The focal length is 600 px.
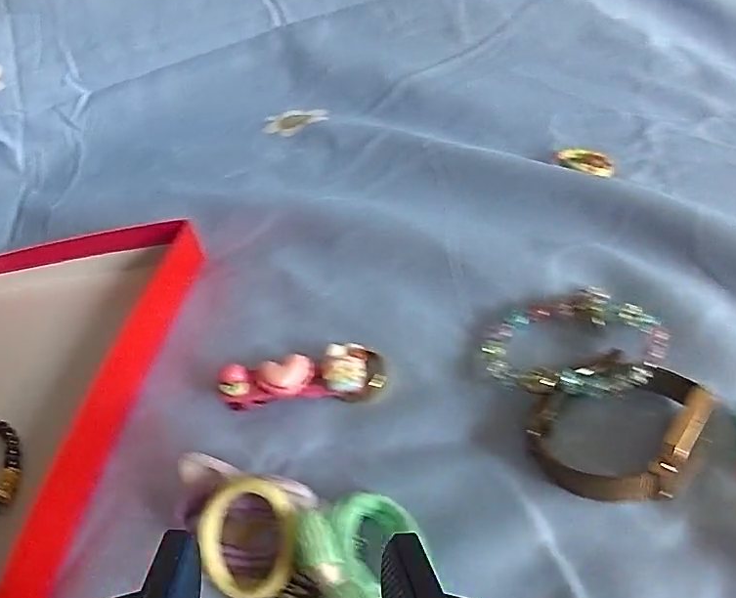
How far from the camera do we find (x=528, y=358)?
0.738 feet

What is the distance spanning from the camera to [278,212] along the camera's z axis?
0.326 metres

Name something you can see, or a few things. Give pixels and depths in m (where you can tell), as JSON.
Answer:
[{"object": "box", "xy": [115, 426], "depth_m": 0.239}, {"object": "dark bangle", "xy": [624, 445]}, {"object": "small ring", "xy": [584, 161]}, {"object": "beaded bracelet", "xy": [565, 331]}, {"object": "pink hair clip", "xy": [300, 376], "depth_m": 0.233}, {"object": "metal chain", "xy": [299, 589]}]

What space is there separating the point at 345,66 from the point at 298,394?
11.58 inches

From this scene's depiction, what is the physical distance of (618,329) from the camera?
0.728 feet

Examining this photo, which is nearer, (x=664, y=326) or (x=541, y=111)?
(x=664, y=326)

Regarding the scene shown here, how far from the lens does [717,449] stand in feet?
0.578

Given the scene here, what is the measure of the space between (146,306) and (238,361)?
0.176 ft

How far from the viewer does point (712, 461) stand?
0.174 m

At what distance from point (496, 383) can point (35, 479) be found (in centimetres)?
20.4

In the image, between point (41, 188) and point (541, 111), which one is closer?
point (541, 111)

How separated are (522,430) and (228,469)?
4.05 inches

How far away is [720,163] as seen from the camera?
29.7cm

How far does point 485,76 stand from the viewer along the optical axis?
0.399 meters

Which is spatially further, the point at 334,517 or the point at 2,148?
the point at 2,148

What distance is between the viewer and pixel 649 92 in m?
0.362

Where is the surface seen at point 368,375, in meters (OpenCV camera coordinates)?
(0.000, 0.030, 0.234)

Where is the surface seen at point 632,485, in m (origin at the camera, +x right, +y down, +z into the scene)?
(0.084, 0.054, 0.169)
